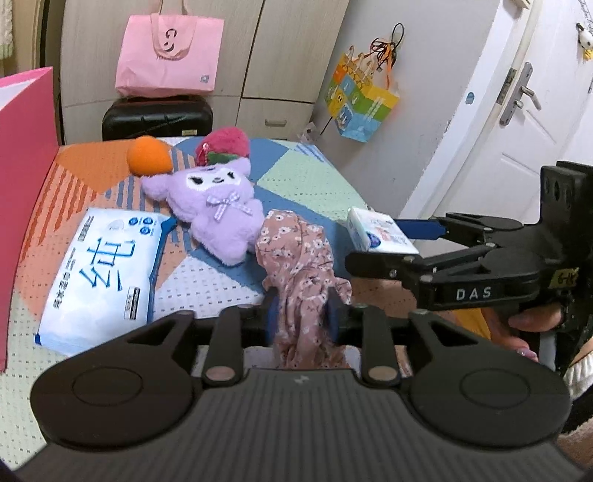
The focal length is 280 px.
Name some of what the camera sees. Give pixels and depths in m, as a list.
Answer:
- white-and-blue wet-wipe pack (100, 278): 0.143 m

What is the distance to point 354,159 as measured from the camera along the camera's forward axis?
97.7cm

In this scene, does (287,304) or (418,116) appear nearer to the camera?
(287,304)

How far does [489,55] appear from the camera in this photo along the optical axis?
47.2 centimetres

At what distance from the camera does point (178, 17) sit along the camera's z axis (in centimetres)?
60.7

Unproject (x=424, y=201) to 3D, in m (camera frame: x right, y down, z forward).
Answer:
(0.387, -0.084, 0.788)

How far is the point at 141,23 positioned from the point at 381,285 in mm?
928

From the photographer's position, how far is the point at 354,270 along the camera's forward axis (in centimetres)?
18.7

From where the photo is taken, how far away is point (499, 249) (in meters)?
0.152

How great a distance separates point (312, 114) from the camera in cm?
119.7

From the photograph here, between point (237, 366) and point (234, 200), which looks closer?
point (237, 366)

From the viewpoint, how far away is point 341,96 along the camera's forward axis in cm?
82.8

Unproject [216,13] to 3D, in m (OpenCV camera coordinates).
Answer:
(-0.279, -0.725, 0.692)

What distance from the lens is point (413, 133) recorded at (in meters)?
0.716

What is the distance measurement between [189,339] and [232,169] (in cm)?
18.9

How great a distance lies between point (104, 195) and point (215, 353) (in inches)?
9.17

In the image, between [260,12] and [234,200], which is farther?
[260,12]

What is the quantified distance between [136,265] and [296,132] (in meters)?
1.170
